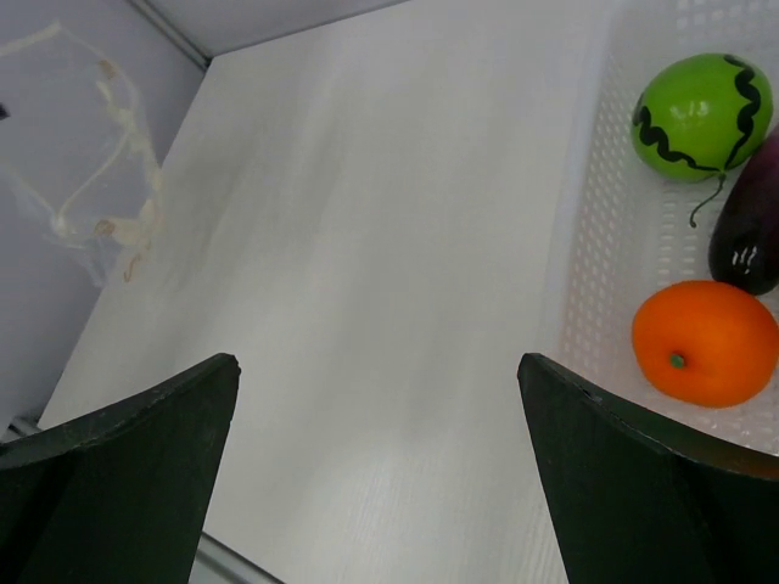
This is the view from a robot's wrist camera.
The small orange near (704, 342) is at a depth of 27.1cm.
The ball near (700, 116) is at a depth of 30.2cm.
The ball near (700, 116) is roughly 8.1cm across.
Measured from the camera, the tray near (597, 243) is 31.7cm away.
